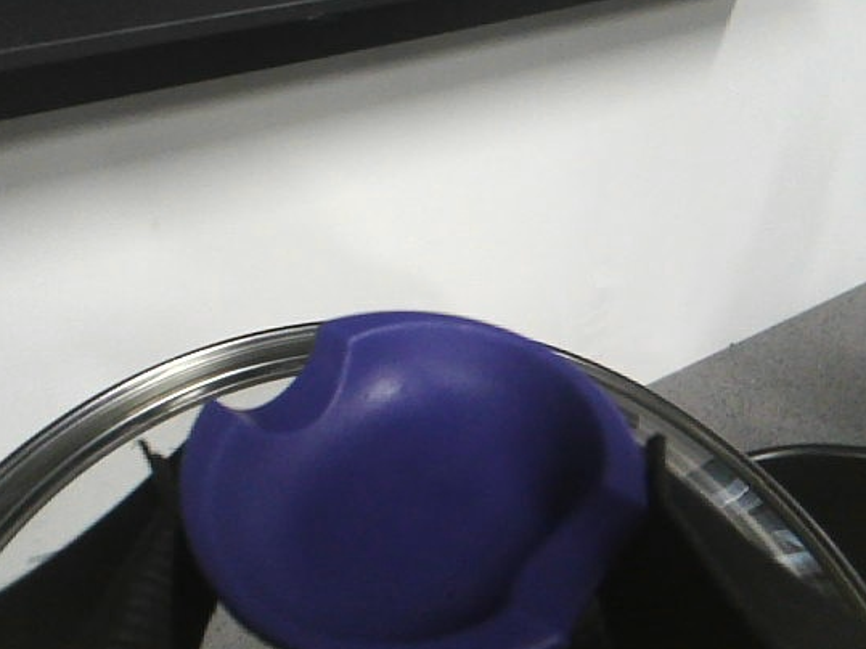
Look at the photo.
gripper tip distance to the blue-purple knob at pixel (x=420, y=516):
0.010 m
